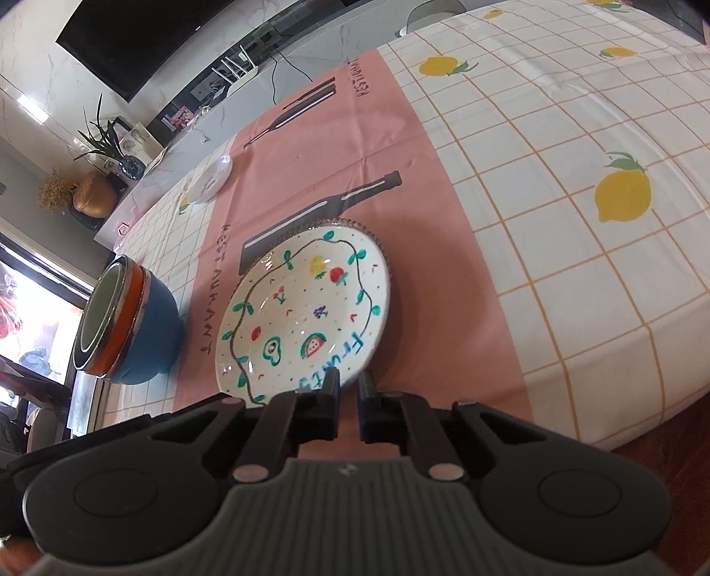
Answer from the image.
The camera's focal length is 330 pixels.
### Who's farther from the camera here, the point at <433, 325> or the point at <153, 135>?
The point at <153, 135>.

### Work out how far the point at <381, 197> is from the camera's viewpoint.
9.8 inches.

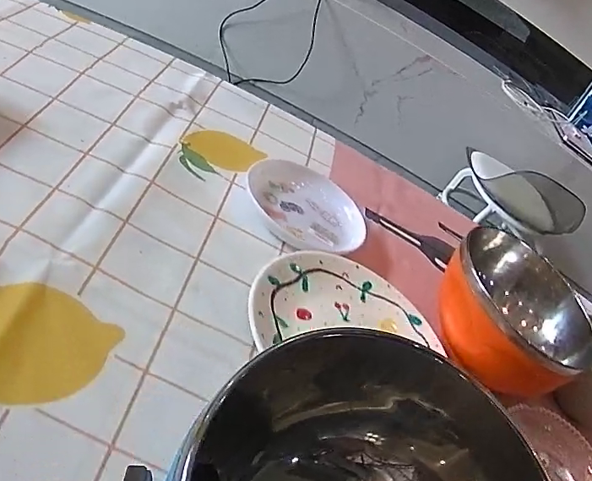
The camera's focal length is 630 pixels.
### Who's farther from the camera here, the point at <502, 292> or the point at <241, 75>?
The point at <241, 75>.

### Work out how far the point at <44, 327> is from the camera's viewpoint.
11.2 inches.

